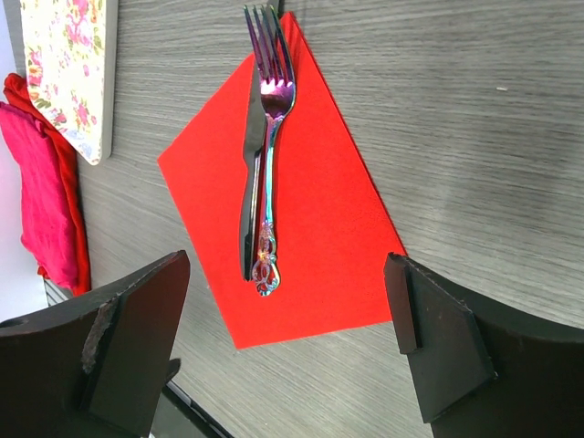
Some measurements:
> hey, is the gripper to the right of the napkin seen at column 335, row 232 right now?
nope
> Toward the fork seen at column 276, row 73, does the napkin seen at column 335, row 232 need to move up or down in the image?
up
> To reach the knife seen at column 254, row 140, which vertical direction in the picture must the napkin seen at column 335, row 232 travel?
up
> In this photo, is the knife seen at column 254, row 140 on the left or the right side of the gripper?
left
